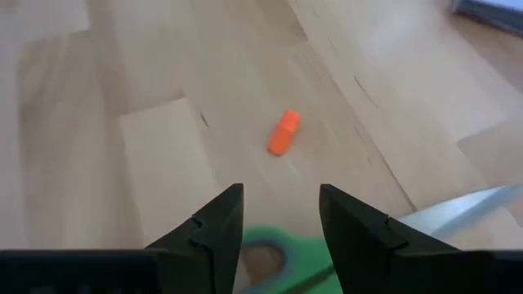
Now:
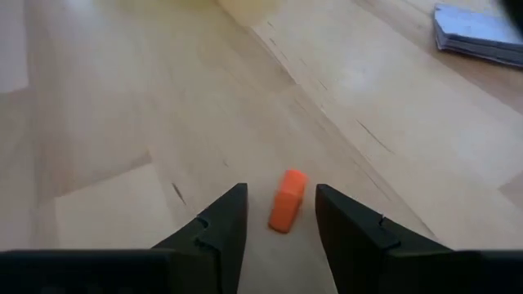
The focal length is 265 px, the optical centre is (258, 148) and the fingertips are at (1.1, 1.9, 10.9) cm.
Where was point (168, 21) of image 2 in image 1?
out of view
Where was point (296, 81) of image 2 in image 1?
[307, 36]
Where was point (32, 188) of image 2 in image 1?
[104, 108]
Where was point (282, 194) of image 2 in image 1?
[280, 129]
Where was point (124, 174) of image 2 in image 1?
[166, 105]
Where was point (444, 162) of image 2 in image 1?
[419, 117]
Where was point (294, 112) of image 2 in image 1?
[301, 65]
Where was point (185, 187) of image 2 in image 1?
[209, 116]
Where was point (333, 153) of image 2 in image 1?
[326, 101]
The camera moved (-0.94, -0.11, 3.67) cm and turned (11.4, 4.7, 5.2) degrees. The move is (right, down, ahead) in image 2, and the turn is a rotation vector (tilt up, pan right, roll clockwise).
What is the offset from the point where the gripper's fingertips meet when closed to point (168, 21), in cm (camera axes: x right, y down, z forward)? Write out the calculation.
In image 1: out of view, so can't triangulate
Estimated depth ~ 20.0 cm
Right of the camera = (x - centre x) * depth / focal length = (168 - 258) * 20.0 / 265 = -6.8 cm
Down from the camera = (y - centre y) * depth / focal length = (21 - 148) * 20.0 / 265 = -9.6 cm
Offset = (right, down, depth) - fingertips = (-6.8, -9.6, 20.0) - (1.1, 1.9, 10.9) = (-7.9, -11.5, 9.1) cm
Is that point where the fingertips would close? no
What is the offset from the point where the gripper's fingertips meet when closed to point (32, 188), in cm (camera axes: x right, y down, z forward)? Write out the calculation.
In image 1: (104, 108)
Lens distortion: small
With the camera's turn undone = (104, 108) rotated by (-11.4, -4.7, -5.2) degrees = (74, 176)
Shift in x = 74 - 32 = 42 px
Pixels from centre = 74 - 258 = -184 px
Depth = (focal length * move right - pixels from centre * move ahead) / shift = (265 * (-0.94) - (-184) * 3.67) / 42 = (-249.1 - (-675.28)) / 42 = 426.18 / 42 = 10.1 cm
Right of the camera = (x - centre x) * depth / focal length = (32 - 258) * 10.1 / 265 = -8.6 cm
Down from the camera = (y - centre y) * depth / focal length = (188 - 148) * 10.1 / 265 = 1.5 cm
Offset = (right, down, depth) - fingertips = (-8.6, 1.5, 10.1) - (1.1, 1.9, 10.9) = (-9.7, -0.4, -0.8) cm
Is that point where the fingertips would close? no
